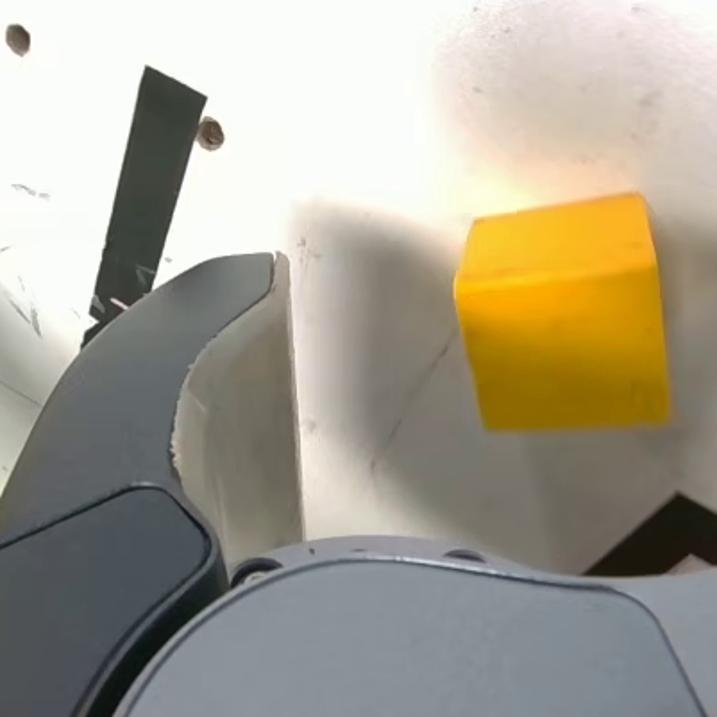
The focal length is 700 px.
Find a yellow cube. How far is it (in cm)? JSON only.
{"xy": [565, 312], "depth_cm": 14.5}
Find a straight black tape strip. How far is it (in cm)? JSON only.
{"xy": [145, 185], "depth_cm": 21.3}
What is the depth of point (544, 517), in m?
0.224
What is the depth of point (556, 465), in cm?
21.3
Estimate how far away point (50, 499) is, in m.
0.075
